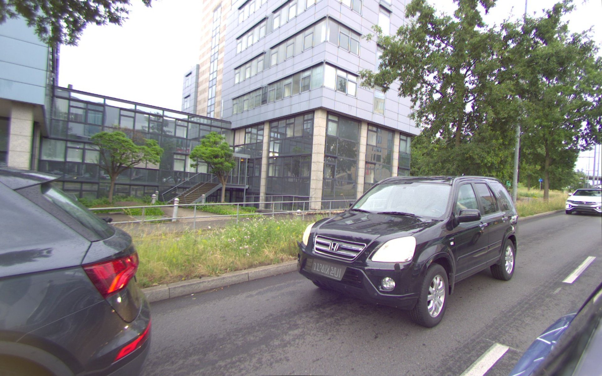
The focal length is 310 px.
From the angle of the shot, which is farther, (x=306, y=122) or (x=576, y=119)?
(x=306, y=122)

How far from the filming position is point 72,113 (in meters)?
31.2

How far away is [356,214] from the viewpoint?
4.25 m

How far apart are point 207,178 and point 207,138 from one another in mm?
7913

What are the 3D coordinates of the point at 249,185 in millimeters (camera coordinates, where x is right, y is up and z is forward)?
(-4935, -51, 32451)

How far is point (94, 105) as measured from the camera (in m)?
27.5

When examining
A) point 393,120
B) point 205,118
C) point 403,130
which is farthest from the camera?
point 205,118

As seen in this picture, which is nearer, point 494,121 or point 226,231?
point 226,231

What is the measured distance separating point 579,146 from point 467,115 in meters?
15.3

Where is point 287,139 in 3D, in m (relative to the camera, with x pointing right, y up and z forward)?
(-0.80, 3.85, 27.55)

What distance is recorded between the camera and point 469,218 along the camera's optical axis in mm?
3875

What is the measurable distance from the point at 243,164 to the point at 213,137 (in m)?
7.74

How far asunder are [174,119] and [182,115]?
3.34 feet

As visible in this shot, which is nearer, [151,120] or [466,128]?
[466,128]

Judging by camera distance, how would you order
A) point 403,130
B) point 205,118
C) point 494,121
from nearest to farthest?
point 494,121 < point 403,130 < point 205,118

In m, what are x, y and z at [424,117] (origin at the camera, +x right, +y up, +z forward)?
(6.09, 3.06, 14.84)

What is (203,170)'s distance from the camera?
111 feet

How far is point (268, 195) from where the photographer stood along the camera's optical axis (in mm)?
25751

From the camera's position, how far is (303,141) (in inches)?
1013

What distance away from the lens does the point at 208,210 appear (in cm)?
2373

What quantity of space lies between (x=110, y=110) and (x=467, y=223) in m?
31.6

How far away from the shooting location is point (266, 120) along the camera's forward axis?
30.1 m

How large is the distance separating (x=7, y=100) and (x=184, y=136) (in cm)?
1957
